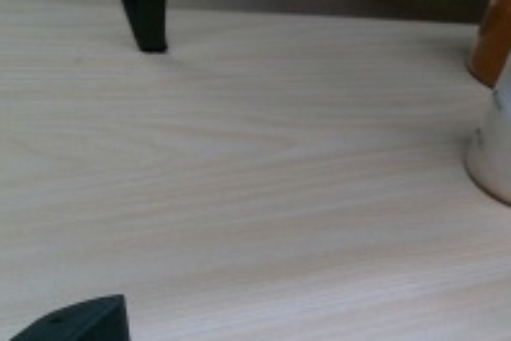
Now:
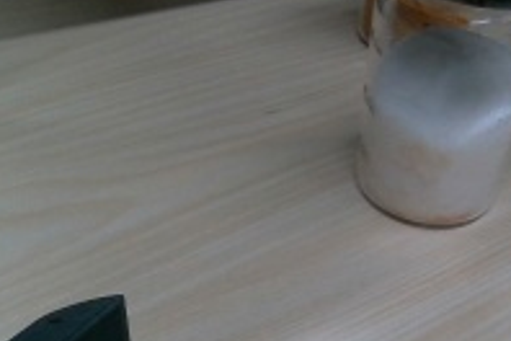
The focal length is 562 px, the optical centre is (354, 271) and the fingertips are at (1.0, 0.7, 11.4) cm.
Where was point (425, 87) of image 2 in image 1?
out of view
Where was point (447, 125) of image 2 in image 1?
out of view
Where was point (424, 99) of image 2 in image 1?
out of view
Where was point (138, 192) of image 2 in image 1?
[299, 136]
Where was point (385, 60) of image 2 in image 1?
out of view
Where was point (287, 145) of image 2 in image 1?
[412, 131]
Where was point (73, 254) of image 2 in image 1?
[251, 166]
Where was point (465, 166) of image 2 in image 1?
out of view
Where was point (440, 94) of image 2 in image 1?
out of view
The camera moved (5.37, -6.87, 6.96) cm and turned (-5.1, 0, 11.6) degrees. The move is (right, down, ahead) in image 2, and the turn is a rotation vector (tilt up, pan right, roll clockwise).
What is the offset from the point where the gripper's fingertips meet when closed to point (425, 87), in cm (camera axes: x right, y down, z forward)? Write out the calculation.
Match in image 1: out of view, so can't triangulate
Depth by eye ≈ 24.2 cm
Right of the camera = (x − centre x) × depth ÷ focal length = (425 − 354) × 24.2 ÷ 562 = 3.1 cm
Down from the camera = (y − centre y) × depth ÷ focal length = (87 − 271) × 24.2 ÷ 562 = -7.9 cm
From the fingertips = (right, down, depth) − fingertips = (3.1, -7.9, 24.2) − (1.0, 0.7, 11.4) = (2.1, -8.6, 12.8) cm
Between the fingers? no
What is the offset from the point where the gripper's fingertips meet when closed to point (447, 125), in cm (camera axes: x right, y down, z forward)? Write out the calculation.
Match in image 1: out of view, so can't triangulate
Depth by eye ≈ 24.9 cm
Right of the camera = (x − centre x) × depth ÷ focal length = (447 − 354) × 24.9 ÷ 562 = 4.1 cm
Down from the camera = (y − centre y) × depth ÷ focal length = (125 − 271) × 24.9 ÷ 562 = -6.5 cm
From the fingertips = (right, down, depth) − fingertips = (4.1, -6.5, 24.9) − (1.0, 0.7, 11.4) = (3.1, -7.2, 13.5) cm
Between the fingers? no
